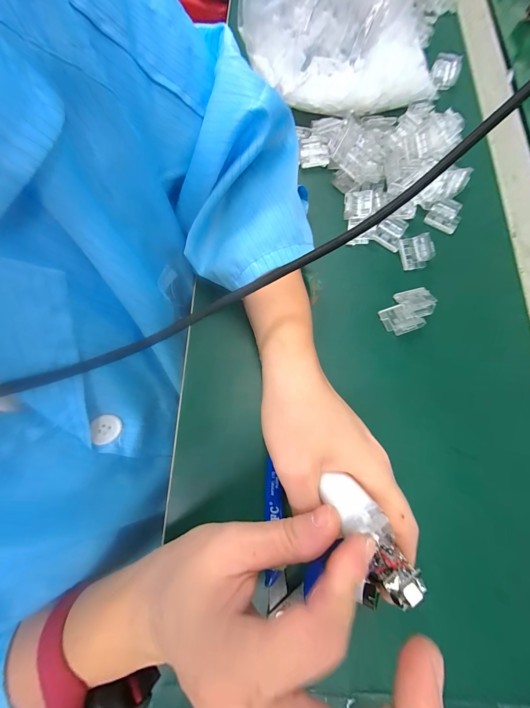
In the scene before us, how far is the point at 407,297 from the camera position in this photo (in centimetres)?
23.3

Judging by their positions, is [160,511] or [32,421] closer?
[32,421]

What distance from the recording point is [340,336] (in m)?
0.244

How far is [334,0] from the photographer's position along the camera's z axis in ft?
1.015

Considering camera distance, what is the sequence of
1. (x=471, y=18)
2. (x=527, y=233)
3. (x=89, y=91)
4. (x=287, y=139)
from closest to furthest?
(x=89, y=91) < (x=287, y=139) < (x=527, y=233) < (x=471, y=18)

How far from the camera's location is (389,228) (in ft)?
0.826

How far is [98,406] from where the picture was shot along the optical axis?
0.537ft

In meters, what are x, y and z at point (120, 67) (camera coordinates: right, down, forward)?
(-0.070, -0.138, 0.129)

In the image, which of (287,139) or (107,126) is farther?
(287,139)

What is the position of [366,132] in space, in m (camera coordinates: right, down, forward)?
(0.099, -0.215, 0.260)

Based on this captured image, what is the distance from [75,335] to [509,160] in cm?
42.7

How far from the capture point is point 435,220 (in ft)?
0.846

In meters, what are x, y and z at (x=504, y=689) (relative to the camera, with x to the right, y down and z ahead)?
(0.147, 0.206, 0.164)

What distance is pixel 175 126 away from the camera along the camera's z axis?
0.159 meters

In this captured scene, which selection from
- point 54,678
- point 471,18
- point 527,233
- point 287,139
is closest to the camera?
point 54,678

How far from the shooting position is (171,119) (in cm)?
15.6

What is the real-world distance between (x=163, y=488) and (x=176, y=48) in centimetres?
29.2

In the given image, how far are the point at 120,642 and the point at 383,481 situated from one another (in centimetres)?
15.9

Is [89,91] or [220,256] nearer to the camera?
[89,91]

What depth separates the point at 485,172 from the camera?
266mm

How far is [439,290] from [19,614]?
0.369 m

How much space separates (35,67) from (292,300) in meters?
0.147

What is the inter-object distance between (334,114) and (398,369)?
274 millimetres
